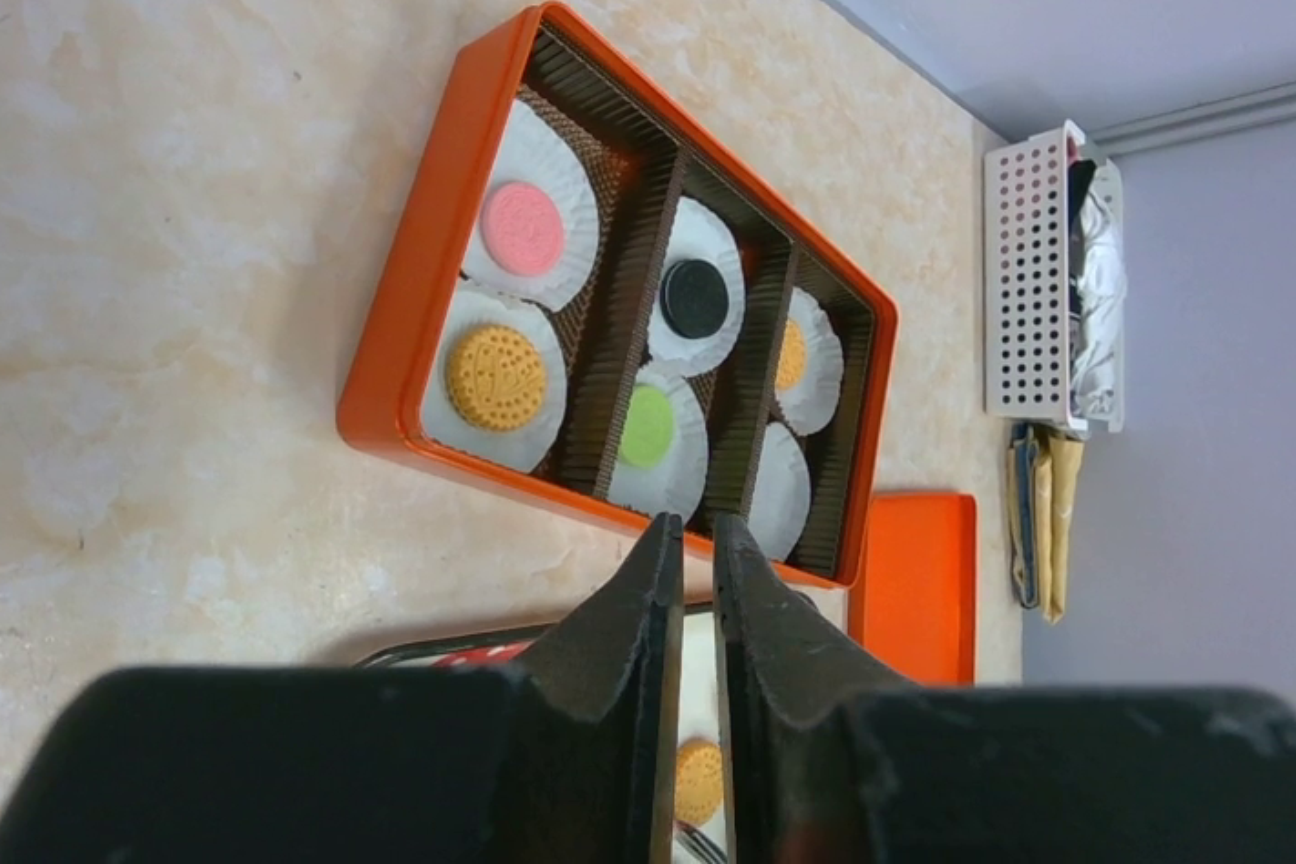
Leaving out the nearer of the orange cookie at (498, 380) and the orange lid to the camera, is the orange cookie the one left? Answer: No.
A horizontal line sweeps down the photo from the top edge. Which of the orange cookie or the orange lid does it touch first? Answer: The orange cookie.
Sorting by position in the frame with the lowest in the image listed first, which of the orange lid or the orange cookie comes first? Answer: The orange lid.
Looking from the camera, should the label 'the orange lid is on the left of the orange cookie' be rejected? Answer: Yes.
Which way would a fan aimed from the orange lid at the orange cookie push the air, right or left as seen by the camera? Answer: Left.
If an editor dragged the two together until they overlapped, respecting occlusion by depth, which of the orange cookie or the orange lid would stay fully visible? Answer: The orange cookie.
